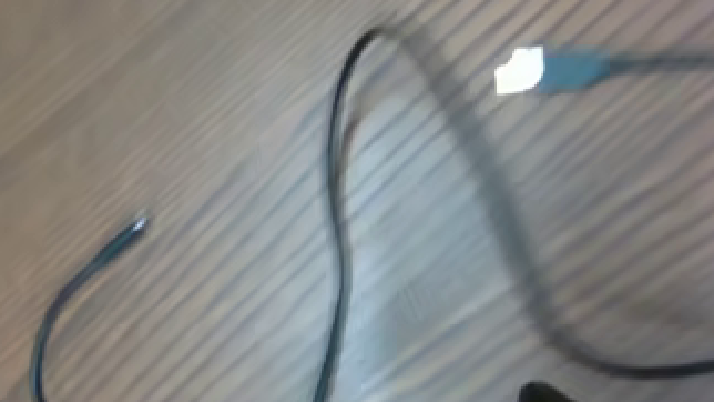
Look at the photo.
Operator: Compute the depth of the surface at 29,225 in camera coordinates.
A: 106.2 cm B: 37.1 cm C: 62.7 cm
Robot: B
Operator: depth from camera for the surface at 282,23
A: 36.1 cm B: 10.7 cm C: 19.7 cm
Robot: A
Operator: need distance the surface at 29,225 to the surface at 287,289
A: 10.4 cm B: 14.7 cm C: 5.2 cm D: 7.4 cm
Robot: B
